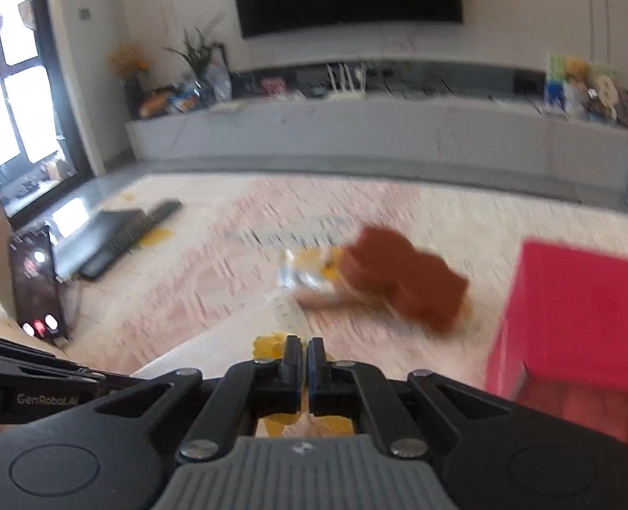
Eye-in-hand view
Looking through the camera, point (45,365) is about 15.3 cm away.
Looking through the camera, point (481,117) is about 139.8 cm away.
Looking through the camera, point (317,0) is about 147.1 cm away.
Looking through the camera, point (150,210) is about 61.2 cm away.
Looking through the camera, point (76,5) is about 162.3 cm away.
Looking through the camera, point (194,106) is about 201.4 cm away.
